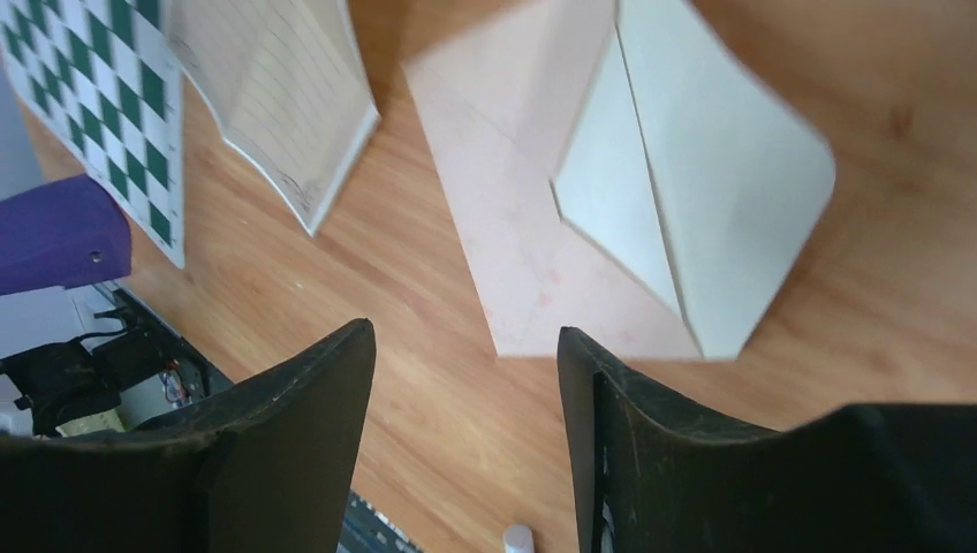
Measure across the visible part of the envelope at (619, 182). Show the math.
Physical span ≈ 15.9 cm
Edges: (459, 235), (804, 122)
Span in the image = √((804 − 459)² + (235 − 122)²) = 363 px
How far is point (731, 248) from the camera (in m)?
0.19
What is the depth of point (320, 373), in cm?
10.4
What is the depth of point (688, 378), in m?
0.22
